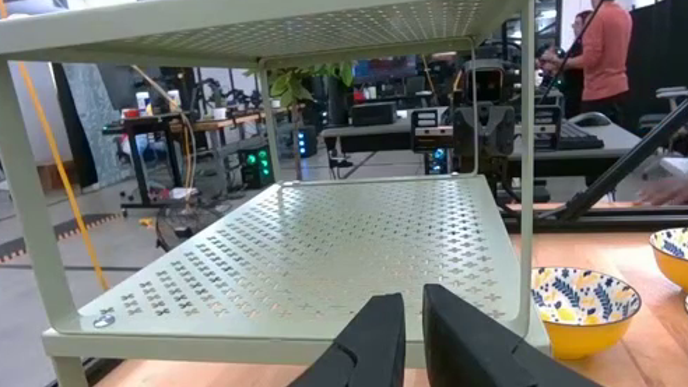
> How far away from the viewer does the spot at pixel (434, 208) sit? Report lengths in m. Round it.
~0.36 meters
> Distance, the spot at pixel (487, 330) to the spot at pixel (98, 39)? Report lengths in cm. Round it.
~18 centimeters
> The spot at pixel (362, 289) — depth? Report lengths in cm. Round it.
~23 centimeters
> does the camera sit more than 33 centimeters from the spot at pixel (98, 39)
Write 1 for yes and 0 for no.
0
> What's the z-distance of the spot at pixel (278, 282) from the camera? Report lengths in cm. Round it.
~25 centimeters
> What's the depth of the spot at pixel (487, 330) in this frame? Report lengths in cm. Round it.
~8 centimeters
